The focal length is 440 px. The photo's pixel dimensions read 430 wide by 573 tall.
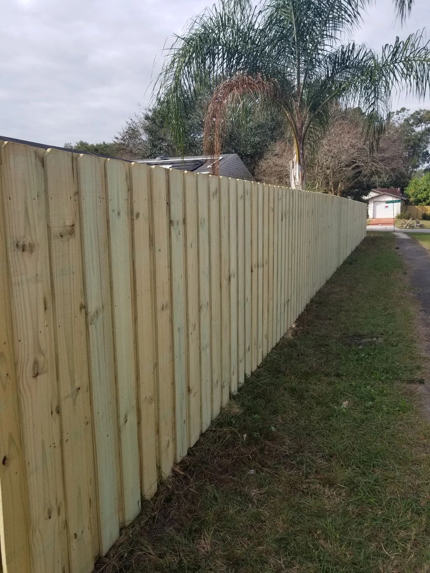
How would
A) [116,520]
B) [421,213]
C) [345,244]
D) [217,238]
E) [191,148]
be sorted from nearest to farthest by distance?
[116,520]
[217,238]
[345,244]
[191,148]
[421,213]

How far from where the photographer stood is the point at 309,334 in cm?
544

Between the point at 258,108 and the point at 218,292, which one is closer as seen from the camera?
the point at 218,292

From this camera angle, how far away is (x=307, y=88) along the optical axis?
8758mm

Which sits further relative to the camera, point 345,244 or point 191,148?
point 191,148

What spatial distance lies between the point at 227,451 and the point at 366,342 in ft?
9.35

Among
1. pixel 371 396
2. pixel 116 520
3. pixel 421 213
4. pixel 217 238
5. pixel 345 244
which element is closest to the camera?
pixel 116 520

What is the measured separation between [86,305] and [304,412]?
88.1 inches

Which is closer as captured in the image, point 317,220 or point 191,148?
point 317,220

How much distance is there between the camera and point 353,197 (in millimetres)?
36750

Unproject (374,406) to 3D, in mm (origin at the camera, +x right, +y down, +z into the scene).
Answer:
(1265, 953, 3504)

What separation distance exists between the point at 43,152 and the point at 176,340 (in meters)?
1.37

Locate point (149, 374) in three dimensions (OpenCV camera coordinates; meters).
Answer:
(-0.34, 0.45, 2.26)

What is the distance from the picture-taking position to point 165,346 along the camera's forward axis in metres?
2.43

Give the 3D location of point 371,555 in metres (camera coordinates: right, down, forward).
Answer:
(0.72, 1.24, 2.04)

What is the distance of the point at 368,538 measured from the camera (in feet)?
7.02

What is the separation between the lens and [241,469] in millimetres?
2689

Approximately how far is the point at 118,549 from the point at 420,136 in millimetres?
66125

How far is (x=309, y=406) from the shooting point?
3.52 metres

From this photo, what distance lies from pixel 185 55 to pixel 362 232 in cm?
1474

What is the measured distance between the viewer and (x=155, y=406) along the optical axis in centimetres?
235

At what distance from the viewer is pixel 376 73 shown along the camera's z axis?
26.5 feet

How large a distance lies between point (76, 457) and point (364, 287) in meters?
7.66
